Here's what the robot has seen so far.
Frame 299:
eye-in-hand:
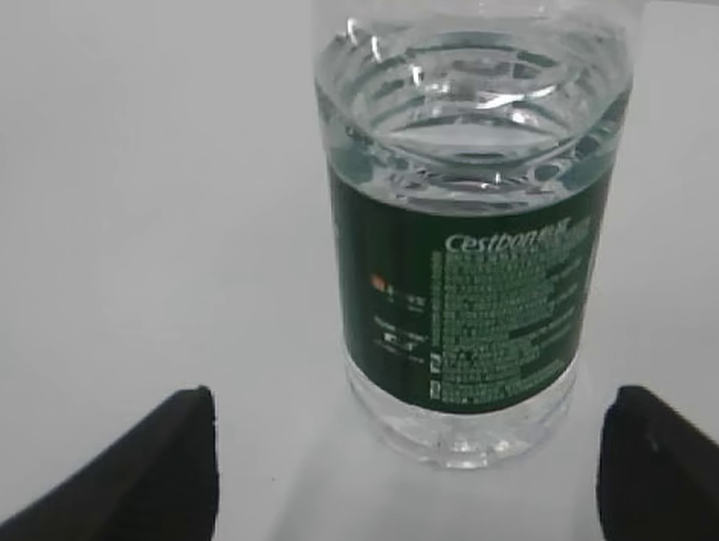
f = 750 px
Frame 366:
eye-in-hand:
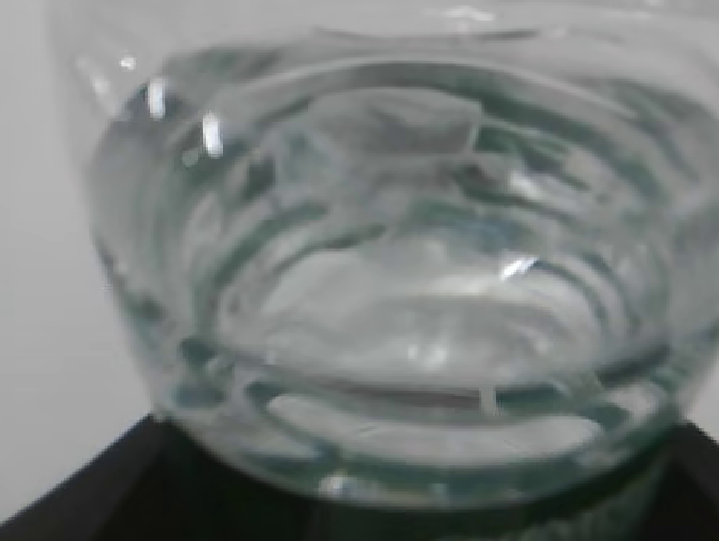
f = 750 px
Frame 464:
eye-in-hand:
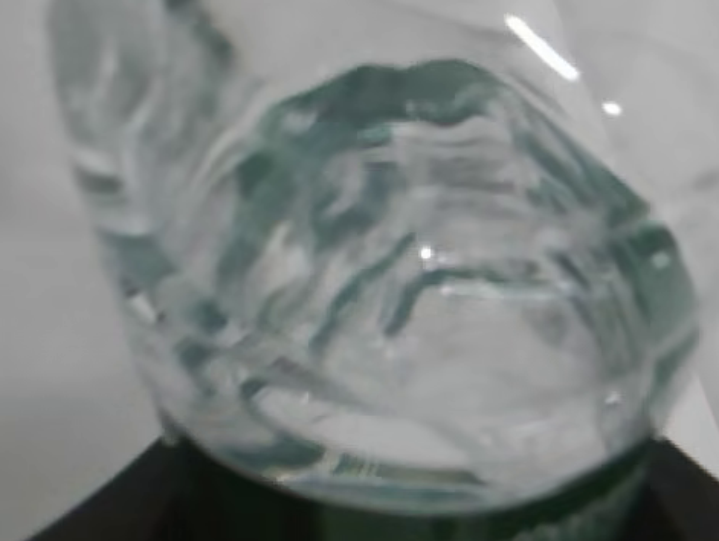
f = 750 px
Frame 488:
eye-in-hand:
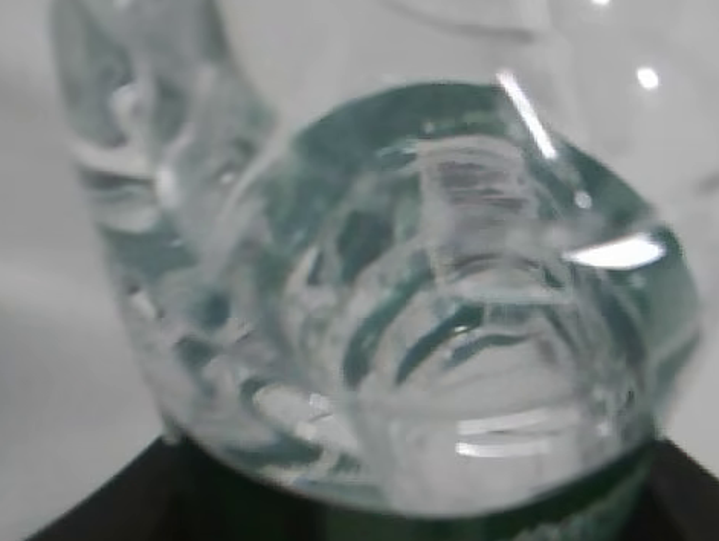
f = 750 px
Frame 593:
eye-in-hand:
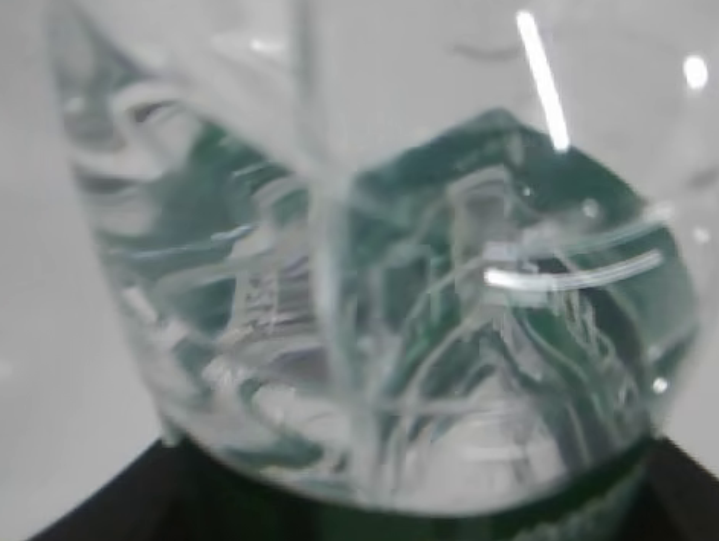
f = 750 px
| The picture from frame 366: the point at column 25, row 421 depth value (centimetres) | 16.4 |
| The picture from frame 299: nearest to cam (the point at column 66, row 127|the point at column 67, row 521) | point at column 67, row 521 |
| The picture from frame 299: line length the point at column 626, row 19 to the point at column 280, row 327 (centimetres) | 26.1 |
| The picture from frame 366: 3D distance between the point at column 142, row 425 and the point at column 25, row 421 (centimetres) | 7.4 |
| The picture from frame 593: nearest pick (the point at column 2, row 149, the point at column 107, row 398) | point at column 2, row 149 |
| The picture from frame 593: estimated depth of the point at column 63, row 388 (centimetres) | 21.7 |
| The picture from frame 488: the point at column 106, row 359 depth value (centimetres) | 17.9 |
